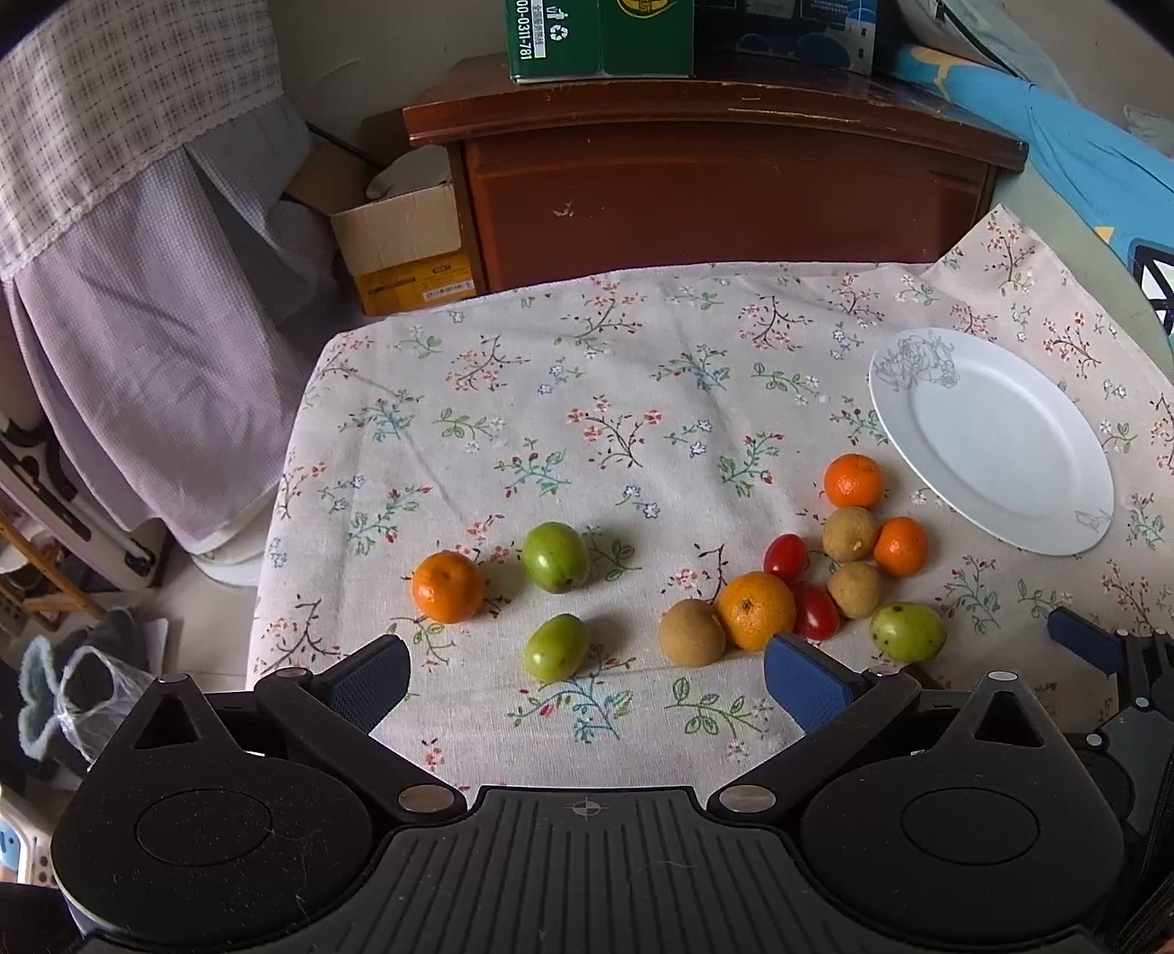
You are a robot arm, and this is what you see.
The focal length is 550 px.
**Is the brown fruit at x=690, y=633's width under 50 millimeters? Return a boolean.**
true

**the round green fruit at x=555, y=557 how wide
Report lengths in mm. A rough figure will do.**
The true width of the round green fruit at x=555, y=557 is 30 millimeters.

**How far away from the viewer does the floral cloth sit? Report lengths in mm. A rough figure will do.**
The z-distance from the camera to the floral cloth is 335 millimeters.

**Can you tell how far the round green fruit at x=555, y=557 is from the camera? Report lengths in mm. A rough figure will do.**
The round green fruit at x=555, y=557 appears at a camera distance of 240 millimeters.

